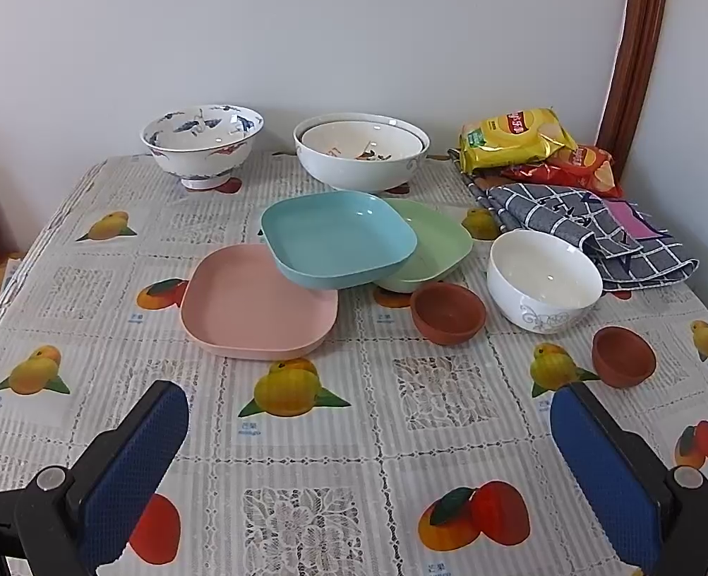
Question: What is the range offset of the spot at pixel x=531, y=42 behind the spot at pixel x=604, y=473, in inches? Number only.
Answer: 21.8

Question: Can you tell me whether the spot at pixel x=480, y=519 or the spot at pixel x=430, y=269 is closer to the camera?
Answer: spot at pixel x=480, y=519

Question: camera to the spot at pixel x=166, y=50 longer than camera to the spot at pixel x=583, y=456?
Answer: yes

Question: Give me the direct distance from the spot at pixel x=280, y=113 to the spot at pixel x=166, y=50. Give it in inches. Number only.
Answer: 8.8

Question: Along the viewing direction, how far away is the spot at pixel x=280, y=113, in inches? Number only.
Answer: 26.4

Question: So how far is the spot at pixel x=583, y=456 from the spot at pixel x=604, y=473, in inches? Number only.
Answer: 0.4

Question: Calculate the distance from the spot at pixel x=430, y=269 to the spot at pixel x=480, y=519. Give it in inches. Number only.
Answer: 10.7

